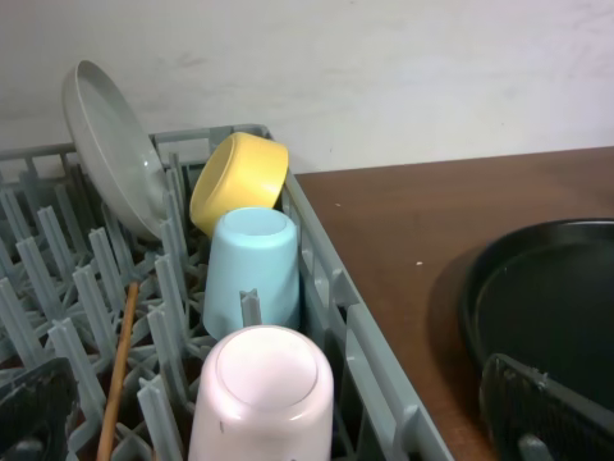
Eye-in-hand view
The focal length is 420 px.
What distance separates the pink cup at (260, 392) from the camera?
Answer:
about 168 millimeters
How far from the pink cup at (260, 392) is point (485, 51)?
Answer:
about 584 millimeters
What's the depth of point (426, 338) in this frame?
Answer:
about 338 millimeters
